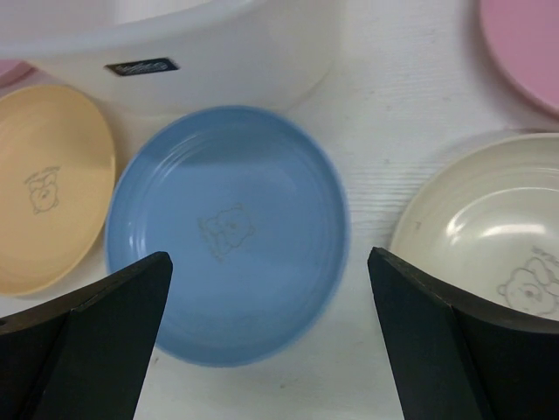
Does the right side of the frame lie nearer to the cream plate @ <57, 148> than the left side does? No.
If someone accidentally deleted half the image and the cream plate @ <57, 148> vanished, which half went, right or left? Left.
Sliding the camera sideways to centre the pink plate @ <521, 28>, which way should it move, left or right? Right.
If something struck the pink plate @ <521, 28> on its left as seen in the photo, would the pink plate @ <521, 28> move toward the middle or the edge of the frame? The edge.
